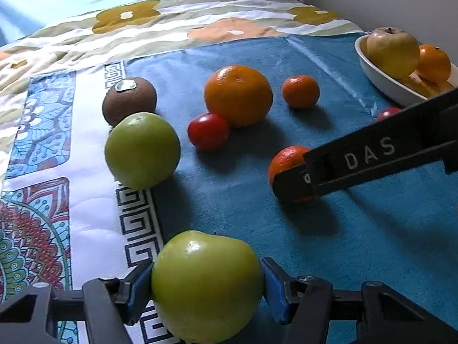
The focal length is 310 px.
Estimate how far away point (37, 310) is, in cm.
7.6
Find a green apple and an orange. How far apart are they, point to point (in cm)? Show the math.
Green apple: pixel (207, 285), depth ≈ 11.3 cm
Orange: pixel (433, 63), depth ≈ 29.7 cm
Difference in the image plane ≈ 37.0 cm
Depth difference = 29.7 − 11.3 = 18.4 cm
Total distance = √(difference in the image plane² + depth difference²) = √(37.0² + 18.4²) = 41.3 cm
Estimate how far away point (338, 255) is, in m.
0.183
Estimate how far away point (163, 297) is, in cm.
11.9
